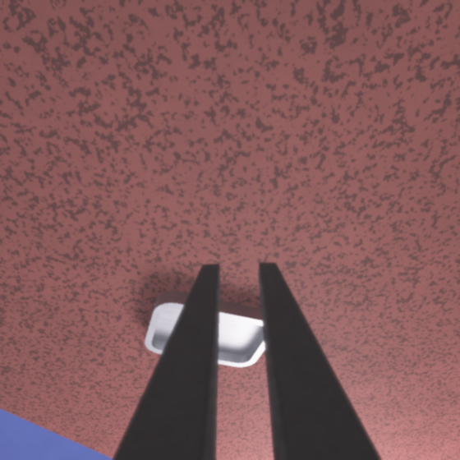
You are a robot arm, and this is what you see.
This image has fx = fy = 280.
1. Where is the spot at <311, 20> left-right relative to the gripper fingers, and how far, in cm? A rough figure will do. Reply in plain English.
Seen from the wrist camera, the spot at <311, 20> is offset from the fingertips by 3 cm right.
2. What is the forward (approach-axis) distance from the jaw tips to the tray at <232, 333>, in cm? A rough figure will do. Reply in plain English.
For the fingertips to be even with the tray, the arm must advance 7 cm.
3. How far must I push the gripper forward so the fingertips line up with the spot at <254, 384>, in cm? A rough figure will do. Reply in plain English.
The approach-axis offset between the TCP and the spot at <254, 384> is 7 cm.
